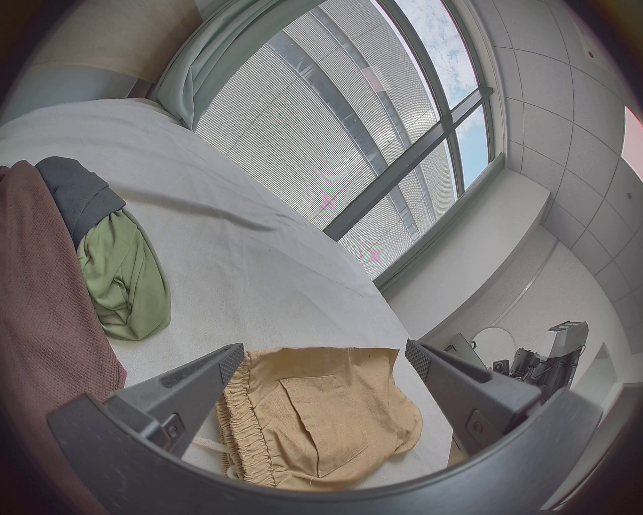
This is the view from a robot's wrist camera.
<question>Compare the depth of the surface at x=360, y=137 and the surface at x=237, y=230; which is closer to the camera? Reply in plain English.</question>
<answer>The closer one is the surface at x=237, y=230.</answer>
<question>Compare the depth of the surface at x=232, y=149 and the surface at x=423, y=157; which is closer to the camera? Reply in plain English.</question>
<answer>The closer one is the surface at x=232, y=149.</answer>
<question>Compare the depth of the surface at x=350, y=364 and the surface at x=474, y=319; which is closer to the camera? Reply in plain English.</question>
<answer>The closer one is the surface at x=350, y=364.</answer>
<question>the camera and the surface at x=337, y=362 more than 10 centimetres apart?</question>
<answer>yes</answer>
